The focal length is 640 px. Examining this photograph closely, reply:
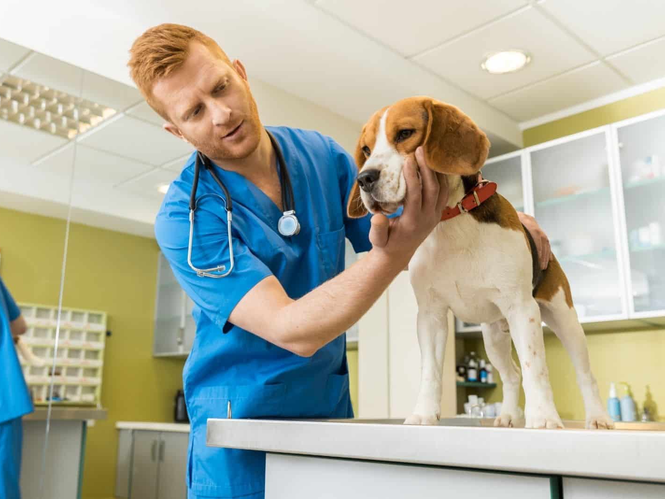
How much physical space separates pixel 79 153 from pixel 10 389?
3.58 feet

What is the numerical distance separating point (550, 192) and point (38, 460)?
9.60ft

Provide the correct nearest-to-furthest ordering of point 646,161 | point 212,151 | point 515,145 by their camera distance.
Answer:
point 212,151
point 646,161
point 515,145

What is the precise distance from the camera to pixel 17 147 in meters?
2.24

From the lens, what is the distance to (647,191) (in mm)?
3309

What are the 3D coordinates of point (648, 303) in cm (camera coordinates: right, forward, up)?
(157, 319, -27)

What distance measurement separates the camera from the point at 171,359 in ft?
8.56

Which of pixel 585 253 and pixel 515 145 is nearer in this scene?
pixel 585 253

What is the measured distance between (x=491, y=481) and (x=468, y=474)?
0.03 meters

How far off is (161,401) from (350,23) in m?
1.90

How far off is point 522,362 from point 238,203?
0.62 m

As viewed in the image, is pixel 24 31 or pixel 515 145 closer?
pixel 24 31

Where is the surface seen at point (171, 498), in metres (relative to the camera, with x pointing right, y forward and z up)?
(-0.70, 2.76, -1.09)

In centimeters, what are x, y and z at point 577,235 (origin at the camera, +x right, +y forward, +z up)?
(134, 350, 8)

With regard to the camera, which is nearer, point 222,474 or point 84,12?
point 222,474

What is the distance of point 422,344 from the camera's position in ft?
3.45

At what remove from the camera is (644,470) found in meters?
0.57

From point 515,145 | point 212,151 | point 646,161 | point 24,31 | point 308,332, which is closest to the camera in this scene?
point 308,332

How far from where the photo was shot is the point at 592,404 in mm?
1041

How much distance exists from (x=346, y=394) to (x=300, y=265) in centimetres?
29

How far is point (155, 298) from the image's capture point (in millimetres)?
2621

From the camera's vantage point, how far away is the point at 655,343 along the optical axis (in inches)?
137

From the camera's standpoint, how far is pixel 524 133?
411cm
